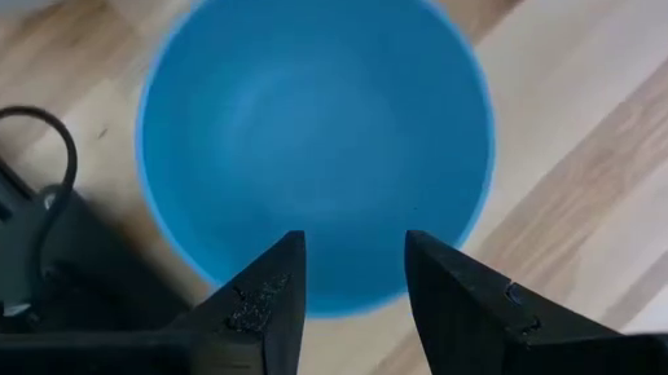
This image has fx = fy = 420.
Let me know the depth of the surface at (522, 261). Tell me briefly. Answer: Close to 26.8cm.
How far from the camera would you say the surface at (321, 30) is? Tell me briefly. Answer: Close to 21.6cm.
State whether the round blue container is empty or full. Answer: empty
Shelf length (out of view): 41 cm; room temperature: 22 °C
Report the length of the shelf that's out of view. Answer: 41 cm
Depth to the light blue bowl at pixel (315, 135), please. Tell me briefly. Answer: 24.6cm from the camera.
depth of the surface at (302, 113)
Answer in a sentence. Answer: That's 24.5cm.
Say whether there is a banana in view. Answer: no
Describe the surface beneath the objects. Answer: light wood-grain surface
